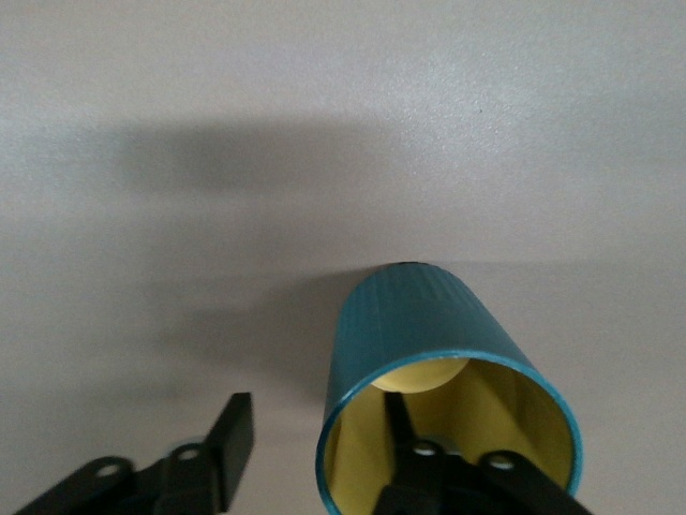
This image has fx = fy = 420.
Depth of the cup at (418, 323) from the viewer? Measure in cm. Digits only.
13.8
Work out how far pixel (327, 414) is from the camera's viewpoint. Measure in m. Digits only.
0.124
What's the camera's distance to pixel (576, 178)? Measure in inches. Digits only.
7.6
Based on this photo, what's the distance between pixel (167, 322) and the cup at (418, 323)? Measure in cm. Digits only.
14.3
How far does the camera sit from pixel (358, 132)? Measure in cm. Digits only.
19.0
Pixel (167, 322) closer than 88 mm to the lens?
no
